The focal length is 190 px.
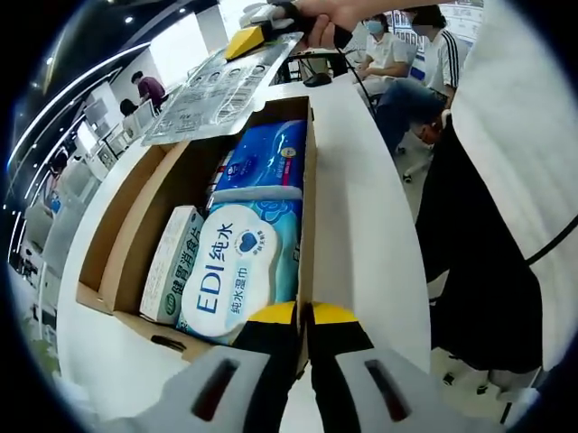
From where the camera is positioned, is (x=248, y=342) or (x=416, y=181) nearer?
(x=248, y=342)

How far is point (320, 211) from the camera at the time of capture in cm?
22.4

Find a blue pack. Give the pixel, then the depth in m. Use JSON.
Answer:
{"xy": [266, 158], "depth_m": 0.197}

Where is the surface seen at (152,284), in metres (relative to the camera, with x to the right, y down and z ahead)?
(-0.131, 0.056, 0.126)

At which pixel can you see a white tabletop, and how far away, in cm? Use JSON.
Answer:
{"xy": [361, 225], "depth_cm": 20.4}

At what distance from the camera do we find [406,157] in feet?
4.369

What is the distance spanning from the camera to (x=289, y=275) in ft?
0.451

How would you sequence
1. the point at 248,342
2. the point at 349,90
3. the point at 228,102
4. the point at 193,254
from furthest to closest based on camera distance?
the point at 349,90 > the point at 193,254 > the point at 228,102 > the point at 248,342

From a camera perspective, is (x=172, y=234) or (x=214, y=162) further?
(x=214, y=162)

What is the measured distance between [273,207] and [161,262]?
4.62 inches

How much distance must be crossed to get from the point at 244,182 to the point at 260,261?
0.287 feet

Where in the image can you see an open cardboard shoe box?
(135, 225)

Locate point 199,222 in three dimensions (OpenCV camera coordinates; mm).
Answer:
(-103, 1, 177)

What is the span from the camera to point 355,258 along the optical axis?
7.29 inches

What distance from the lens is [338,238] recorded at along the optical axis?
0.659 feet

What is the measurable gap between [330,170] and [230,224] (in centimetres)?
16.4

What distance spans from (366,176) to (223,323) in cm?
23.5

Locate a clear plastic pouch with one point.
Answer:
(213, 91)

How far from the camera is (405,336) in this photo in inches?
5.22

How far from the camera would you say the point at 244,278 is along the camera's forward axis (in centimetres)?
12.7

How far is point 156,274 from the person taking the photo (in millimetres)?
131
